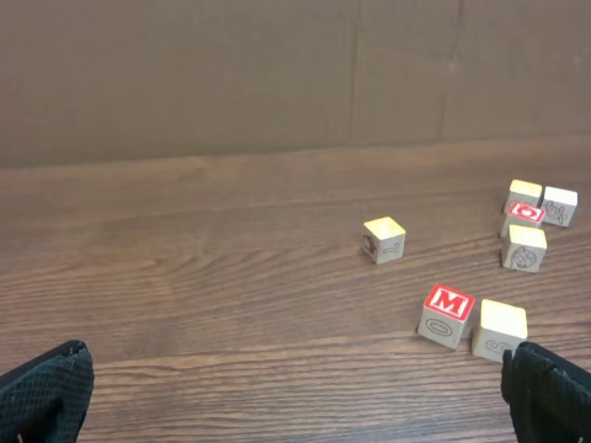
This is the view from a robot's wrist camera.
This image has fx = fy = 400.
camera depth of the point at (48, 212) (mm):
481
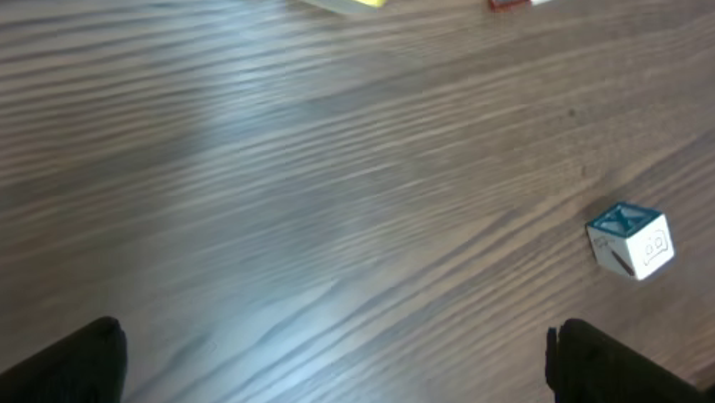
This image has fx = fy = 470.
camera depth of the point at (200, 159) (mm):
201
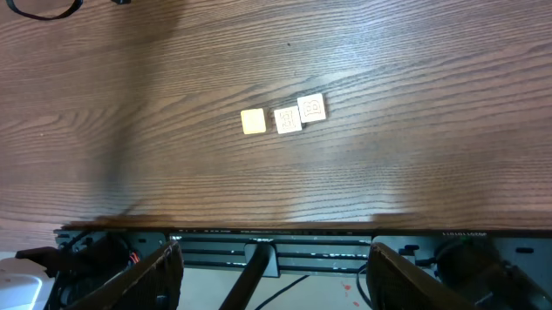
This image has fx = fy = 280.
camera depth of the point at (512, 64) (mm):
297
